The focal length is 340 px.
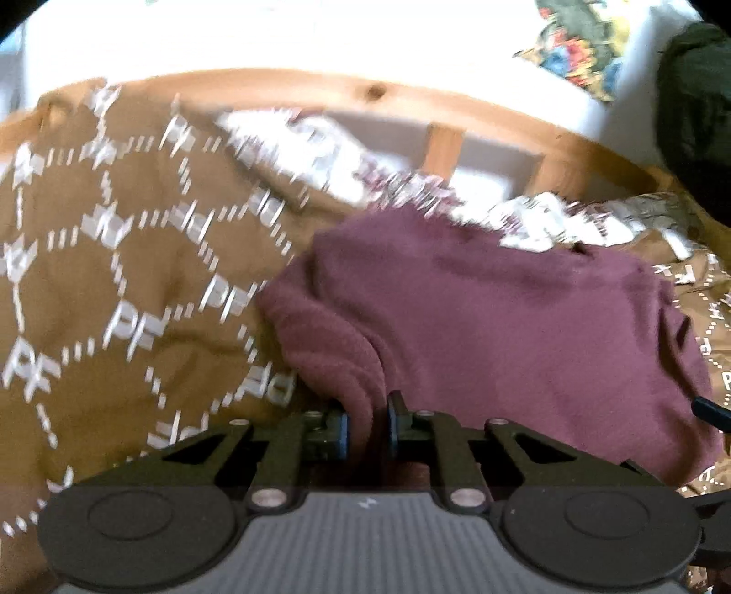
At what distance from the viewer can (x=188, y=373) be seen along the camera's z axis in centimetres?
17.8

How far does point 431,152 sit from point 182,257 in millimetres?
356

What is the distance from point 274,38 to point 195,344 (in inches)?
16.57

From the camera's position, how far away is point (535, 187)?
1.543 ft

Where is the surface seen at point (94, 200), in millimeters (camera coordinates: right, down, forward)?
(-184, -78, 161)

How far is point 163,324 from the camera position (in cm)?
17.6

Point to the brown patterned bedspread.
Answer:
(114, 256)

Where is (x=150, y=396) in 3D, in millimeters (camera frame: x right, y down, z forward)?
(-121, 44, 156)

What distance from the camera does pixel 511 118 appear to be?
15.30 inches

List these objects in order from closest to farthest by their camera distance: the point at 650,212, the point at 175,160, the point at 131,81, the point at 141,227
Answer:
1. the point at 141,227
2. the point at 175,160
3. the point at 131,81
4. the point at 650,212

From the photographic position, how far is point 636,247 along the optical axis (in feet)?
1.124

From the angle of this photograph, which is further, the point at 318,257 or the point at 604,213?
the point at 604,213

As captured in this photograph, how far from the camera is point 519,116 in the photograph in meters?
0.386

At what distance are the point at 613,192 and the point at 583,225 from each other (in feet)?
0.602

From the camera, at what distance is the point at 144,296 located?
17.2 centimetres

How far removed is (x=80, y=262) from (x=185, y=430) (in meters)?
0.120

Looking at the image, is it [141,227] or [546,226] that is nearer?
[141,227]

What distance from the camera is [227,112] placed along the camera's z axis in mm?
339
